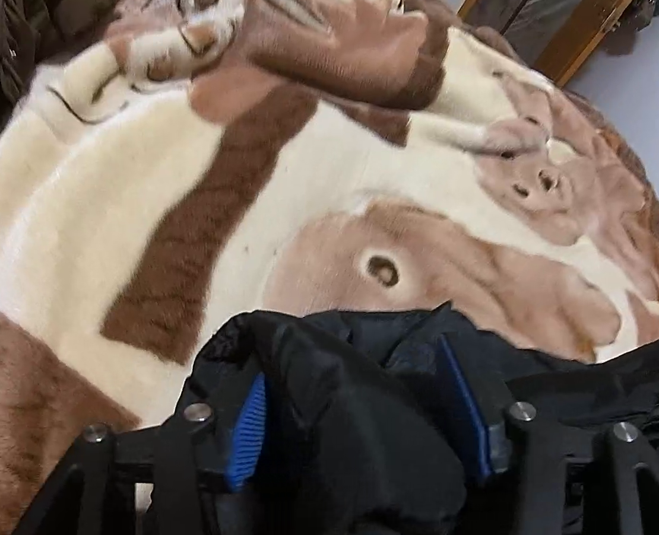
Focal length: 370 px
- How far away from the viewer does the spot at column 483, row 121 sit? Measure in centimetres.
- ~49.6 centimeters
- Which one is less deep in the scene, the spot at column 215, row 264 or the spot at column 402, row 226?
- The spot at column 215, row 264
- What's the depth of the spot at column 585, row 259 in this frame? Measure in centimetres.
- ~44.6 centimeters
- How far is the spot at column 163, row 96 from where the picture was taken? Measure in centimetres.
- ~32.3 centimeters
